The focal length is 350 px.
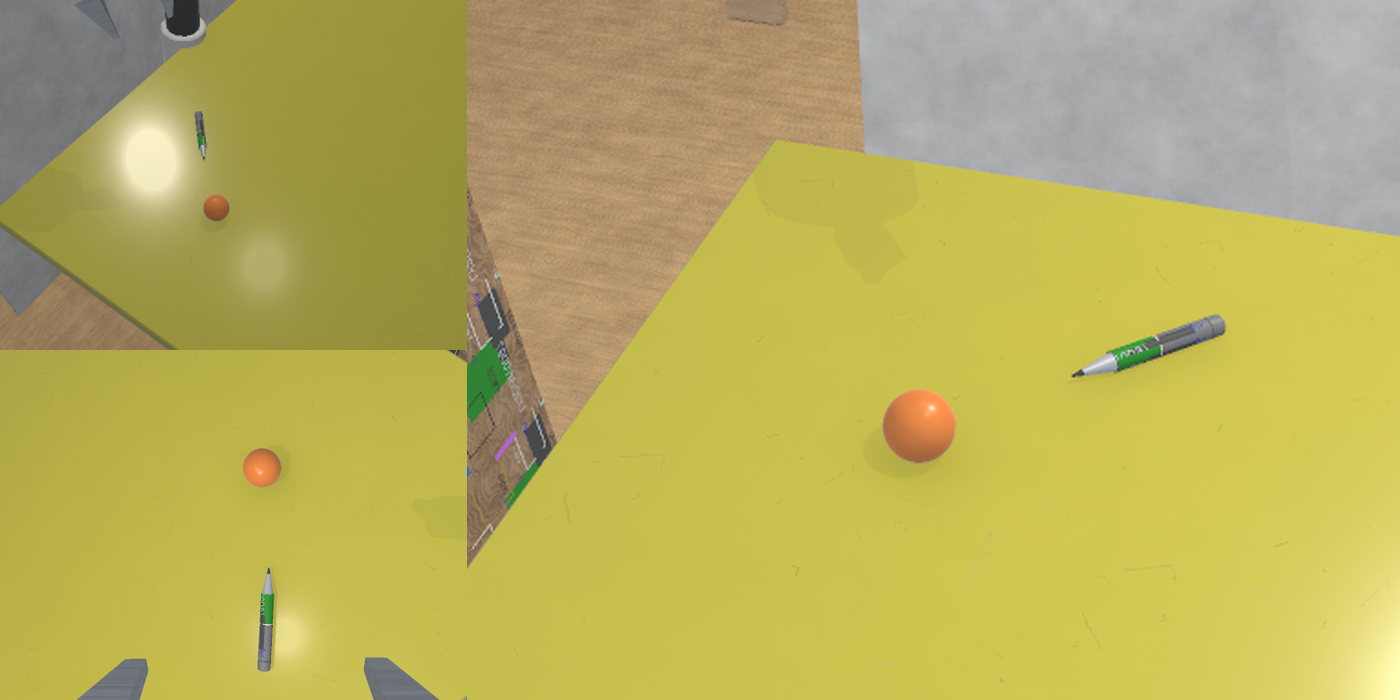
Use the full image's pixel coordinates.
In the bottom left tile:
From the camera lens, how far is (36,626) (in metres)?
0.495

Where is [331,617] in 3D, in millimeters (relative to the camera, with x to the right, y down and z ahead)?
(98, 92, 345)

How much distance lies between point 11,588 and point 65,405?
271 millimetres

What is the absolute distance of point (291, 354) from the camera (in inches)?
15.43

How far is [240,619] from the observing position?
38.2 cm

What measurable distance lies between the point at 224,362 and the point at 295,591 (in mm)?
277

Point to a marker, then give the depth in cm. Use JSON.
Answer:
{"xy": [266, 625], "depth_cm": 35.6}

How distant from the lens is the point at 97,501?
0.476m

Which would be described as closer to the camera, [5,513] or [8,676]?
[8,676]

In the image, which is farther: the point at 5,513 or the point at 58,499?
the point at 5,513

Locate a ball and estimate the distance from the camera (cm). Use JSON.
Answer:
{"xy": [261, 467], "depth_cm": 35.0}

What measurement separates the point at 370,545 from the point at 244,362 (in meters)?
0.250

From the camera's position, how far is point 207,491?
0.414 m

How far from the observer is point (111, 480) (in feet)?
1.544

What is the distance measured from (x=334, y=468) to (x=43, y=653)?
1.462ft

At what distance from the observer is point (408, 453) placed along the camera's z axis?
1.097 ft

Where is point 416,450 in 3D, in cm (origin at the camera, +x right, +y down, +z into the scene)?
(17.4, -7.1, 33.2)

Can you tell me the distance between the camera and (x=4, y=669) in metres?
0.510
